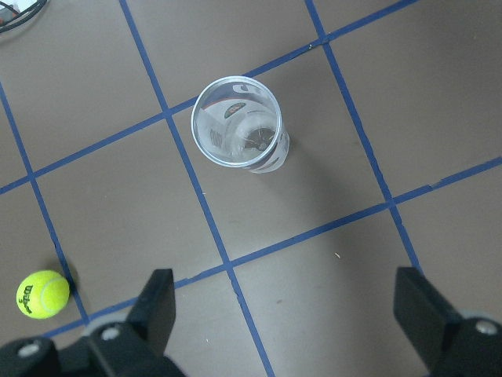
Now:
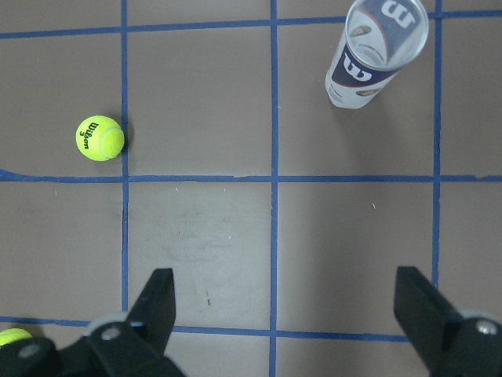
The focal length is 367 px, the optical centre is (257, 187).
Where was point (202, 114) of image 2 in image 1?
[134, 228]
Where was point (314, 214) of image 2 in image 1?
[281, 287]
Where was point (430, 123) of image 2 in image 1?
[359, 150]
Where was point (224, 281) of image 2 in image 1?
out of view
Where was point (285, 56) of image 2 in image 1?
[190, 141]
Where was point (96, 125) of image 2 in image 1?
[31, 287]
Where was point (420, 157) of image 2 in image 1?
[364, 188]
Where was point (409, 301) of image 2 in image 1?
on the gripper
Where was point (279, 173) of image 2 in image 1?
[230, 258]
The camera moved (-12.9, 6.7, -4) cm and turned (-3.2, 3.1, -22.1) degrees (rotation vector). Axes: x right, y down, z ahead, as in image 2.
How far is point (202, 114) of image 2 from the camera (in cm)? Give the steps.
Same point in image 1: (134, 228)
Lens distortion: small
Corrected for the turn = (134, 228) rotated by (3.2, -3.1, 22.1) degrees = (109, 155)
Parallax in x = 109 - 202 = -93 px
Pixels from centre = 109 - 257 = -148 px
Depth = (focal length * move right - pixels from centre * move ahead) / parallax = (367 * (-12.9) - (-148) * (-4)) / (-93) = (-4734.3 - 592) / (-93) = -5326.3 / (-93) = 57.3 cm
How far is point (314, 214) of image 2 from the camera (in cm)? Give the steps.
Same point in image 1: (281, 287)
Lens distortion: small
Corrected for the turn = (281, 287) rotated by (3.2, -3.1, 22.1) degrees = (226, 264)
Parallax in x = 226 - 314 = -88 px
Pixels from centre = 226 - 257 = -31 px
Depth = (focal length * move right - pixels from centre * move ahead) / parallax = (367 * (-12.9) - (-31) * (-4)) / (-88) = (-4734.3 - 124) / (-88) = -4858.3 / (-88) = 55.2 cm
